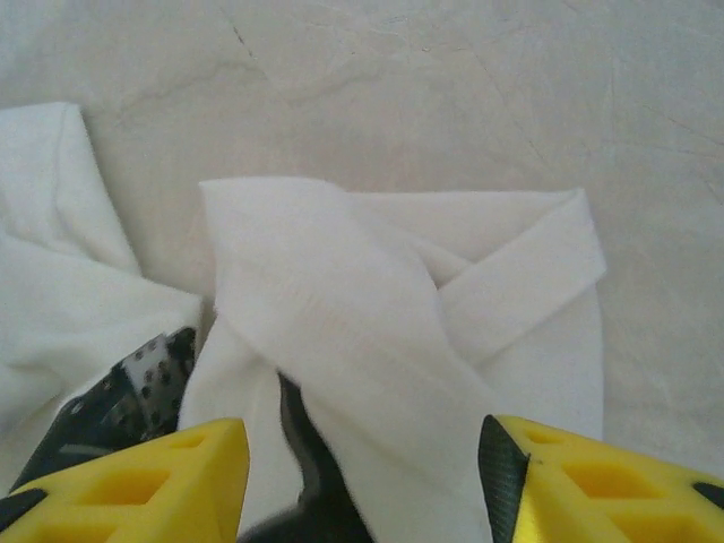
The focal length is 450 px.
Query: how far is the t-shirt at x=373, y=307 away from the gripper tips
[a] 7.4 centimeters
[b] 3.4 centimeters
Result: b
